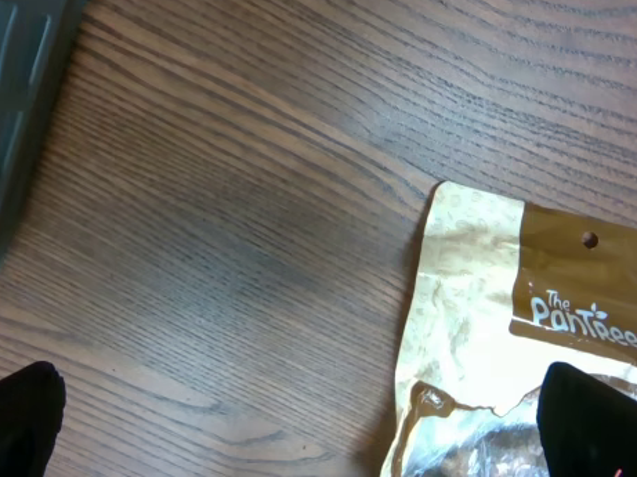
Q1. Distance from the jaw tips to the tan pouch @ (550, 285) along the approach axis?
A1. 4 inches in the pointing direction.

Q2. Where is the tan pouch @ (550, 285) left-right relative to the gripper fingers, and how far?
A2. It comes to 5 inches right.

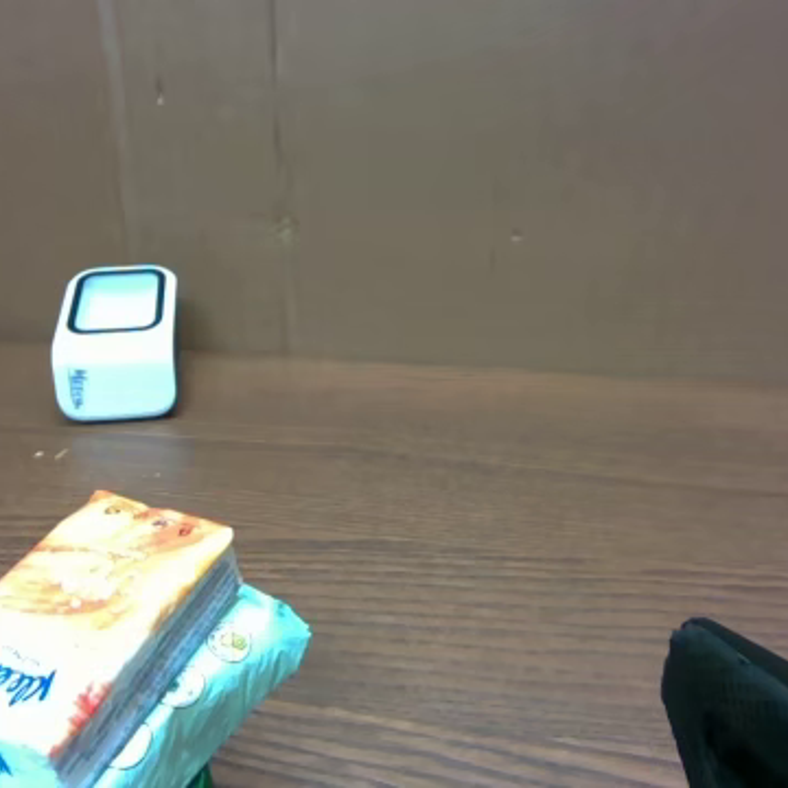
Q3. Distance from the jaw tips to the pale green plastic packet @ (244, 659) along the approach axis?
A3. 3 inches in the pointing direction.

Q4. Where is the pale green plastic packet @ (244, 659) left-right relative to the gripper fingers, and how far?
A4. It comes to 1 inch left.

